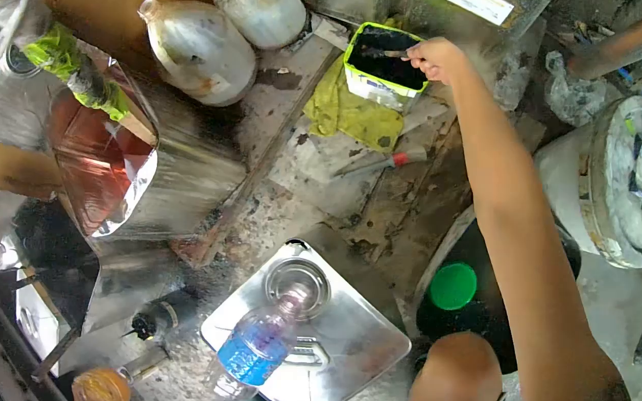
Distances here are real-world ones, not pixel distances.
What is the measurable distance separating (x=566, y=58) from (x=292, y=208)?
86.6 centimetres

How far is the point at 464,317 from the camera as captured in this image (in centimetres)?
54.3

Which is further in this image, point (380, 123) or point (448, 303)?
point (380, 123)

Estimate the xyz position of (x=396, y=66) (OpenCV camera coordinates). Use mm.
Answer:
(167, -299, 640)

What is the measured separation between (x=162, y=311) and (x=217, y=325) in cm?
25.2

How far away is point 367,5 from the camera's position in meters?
0.565

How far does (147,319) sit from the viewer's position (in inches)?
22.08

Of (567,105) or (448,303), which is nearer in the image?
(448,303)

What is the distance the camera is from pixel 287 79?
0.662m

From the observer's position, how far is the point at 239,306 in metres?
0.431

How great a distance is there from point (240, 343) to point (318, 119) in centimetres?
50.1

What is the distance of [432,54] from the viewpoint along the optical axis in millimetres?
421

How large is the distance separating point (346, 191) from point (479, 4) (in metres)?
0.469

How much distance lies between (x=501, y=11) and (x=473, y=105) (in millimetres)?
235

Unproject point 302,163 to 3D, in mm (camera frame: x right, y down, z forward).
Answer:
(-42, -83, 714)

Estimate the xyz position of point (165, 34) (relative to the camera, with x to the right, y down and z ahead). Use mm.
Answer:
(-273, -273, 431)

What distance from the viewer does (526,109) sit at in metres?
0.628

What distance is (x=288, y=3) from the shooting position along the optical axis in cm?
55.1

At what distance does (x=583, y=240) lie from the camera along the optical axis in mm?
431

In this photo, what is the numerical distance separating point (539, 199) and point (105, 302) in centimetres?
76.6
